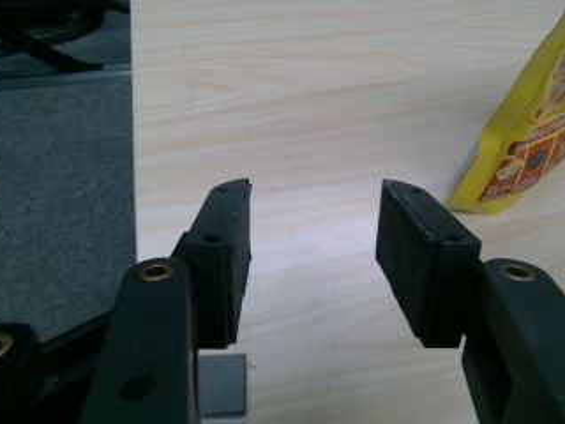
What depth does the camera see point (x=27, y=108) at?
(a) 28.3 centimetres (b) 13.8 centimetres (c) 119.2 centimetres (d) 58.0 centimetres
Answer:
(c) 119.2 centimetres
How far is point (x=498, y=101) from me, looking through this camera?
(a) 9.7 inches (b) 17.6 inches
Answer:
(a) 9.7 inches
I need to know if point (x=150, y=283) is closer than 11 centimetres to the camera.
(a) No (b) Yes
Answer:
(b) Yes
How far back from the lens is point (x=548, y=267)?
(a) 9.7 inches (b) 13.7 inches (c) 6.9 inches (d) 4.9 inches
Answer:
(c) 6.9 inches
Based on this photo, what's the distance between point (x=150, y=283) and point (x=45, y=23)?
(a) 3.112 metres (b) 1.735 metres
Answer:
(b) 1.735 metres
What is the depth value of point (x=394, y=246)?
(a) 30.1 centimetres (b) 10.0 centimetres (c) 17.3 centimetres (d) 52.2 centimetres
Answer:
(b) 10.0 centimetres
